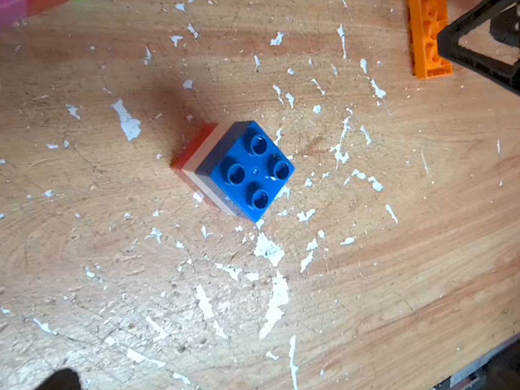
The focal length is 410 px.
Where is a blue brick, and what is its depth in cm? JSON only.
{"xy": [247, 168], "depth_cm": 18.2}
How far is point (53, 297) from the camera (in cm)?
19.5
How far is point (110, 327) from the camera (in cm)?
20.9
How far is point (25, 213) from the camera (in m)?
0.188
